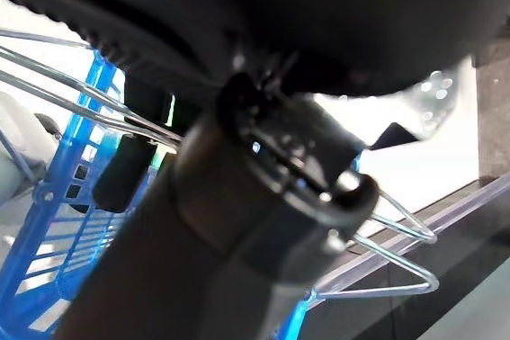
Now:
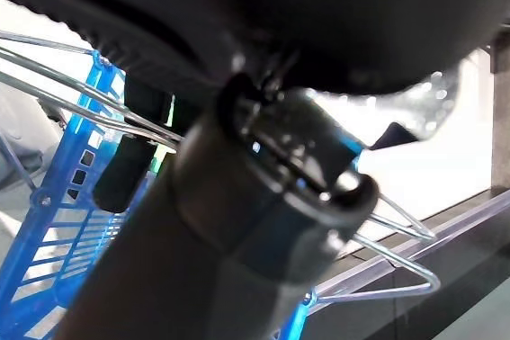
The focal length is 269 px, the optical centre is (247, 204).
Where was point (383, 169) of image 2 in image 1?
[373, 165]
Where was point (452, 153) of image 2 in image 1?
[440, 146]
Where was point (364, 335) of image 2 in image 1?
[363, 327]
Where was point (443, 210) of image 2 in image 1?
[434, 202]
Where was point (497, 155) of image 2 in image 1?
[484, 146]
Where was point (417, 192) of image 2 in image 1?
[407, 185]
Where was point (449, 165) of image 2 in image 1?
[437, 158]
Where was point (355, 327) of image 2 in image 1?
[354, 320]
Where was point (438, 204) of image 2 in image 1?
[428, 197]
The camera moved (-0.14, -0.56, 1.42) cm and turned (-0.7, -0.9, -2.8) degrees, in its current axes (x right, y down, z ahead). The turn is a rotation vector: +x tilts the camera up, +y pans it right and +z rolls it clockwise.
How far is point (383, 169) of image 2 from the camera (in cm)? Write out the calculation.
Same point in image 1: (373, 165)
Lens distortion: small
Corrected for the turn = (373, 165) rotated by (0.7, 0.9, 2.8) degrees = (380, 168)
Parallax in x = 380 - 383 = -3 px, too small to triangulate
Estimated depth ≈ 74.3 cm
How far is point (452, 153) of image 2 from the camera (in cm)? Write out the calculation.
Same point in image 1: (440, 146)
Lens distortion: small
Corrected for the turn = (440, 146) rotated by (0.7, 0.9, 2.8) degrees = (450, 152)
Parallax in x = 450 - 452 = -2 px, too small to triangulate
Estimated depth ≈ 89.3 cm
